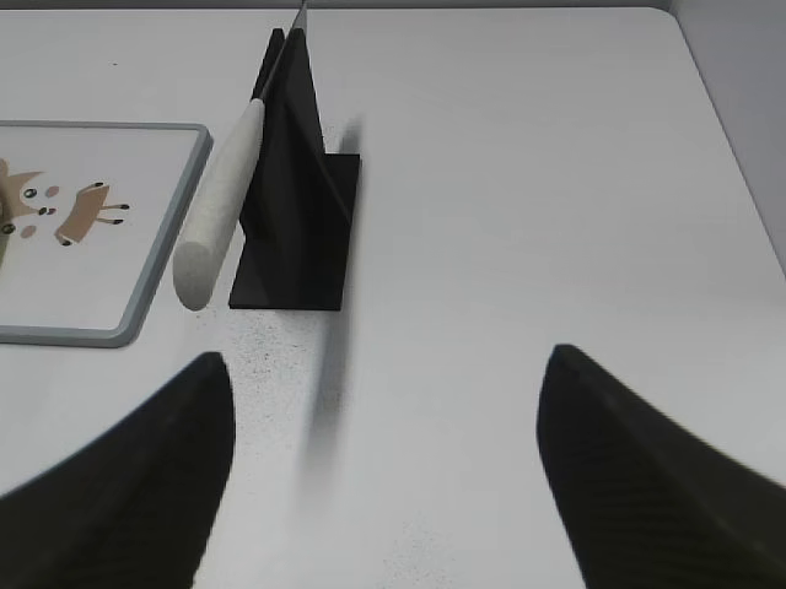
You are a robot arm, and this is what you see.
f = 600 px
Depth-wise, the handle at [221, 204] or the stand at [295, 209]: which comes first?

The handle

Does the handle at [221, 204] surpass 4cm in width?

No

